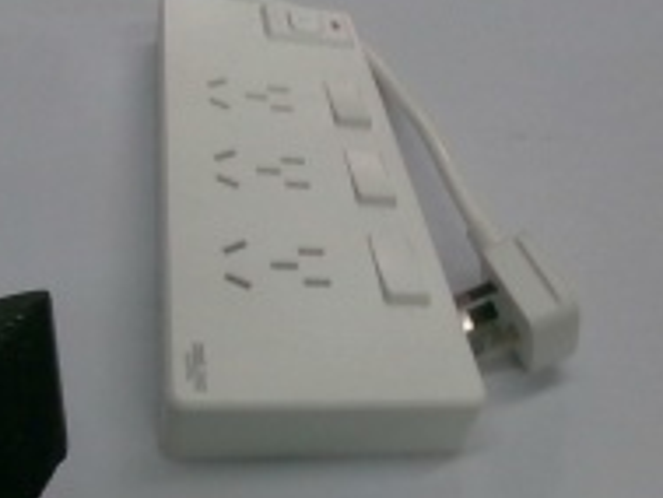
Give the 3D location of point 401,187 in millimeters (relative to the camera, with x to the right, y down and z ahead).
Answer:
(24, -21, 265)

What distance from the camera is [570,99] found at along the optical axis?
1.281ft

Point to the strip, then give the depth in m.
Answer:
(299, 226), 0.239 m

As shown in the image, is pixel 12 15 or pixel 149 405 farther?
pixel 12 15

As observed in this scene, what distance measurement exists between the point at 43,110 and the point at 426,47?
0.198m

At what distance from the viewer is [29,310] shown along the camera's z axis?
0.288ft

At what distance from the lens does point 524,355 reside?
23.9 centimetres

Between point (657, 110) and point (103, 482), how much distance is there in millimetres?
338

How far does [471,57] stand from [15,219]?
0.249 meters

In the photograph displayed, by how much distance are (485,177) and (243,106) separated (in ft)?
0.360

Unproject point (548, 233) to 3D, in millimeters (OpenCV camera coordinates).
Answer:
(87, -6, 307)

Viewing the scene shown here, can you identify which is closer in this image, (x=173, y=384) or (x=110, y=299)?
(x=173, y=384)

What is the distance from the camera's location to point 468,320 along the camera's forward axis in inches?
9.64

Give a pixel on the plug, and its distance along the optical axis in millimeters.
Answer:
(524, 306), 227 millimeters

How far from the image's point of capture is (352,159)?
10.57 inches

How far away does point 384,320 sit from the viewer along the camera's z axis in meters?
0.217

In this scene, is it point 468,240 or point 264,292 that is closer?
point 264,292

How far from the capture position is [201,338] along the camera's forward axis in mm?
199

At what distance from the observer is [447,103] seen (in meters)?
0.363
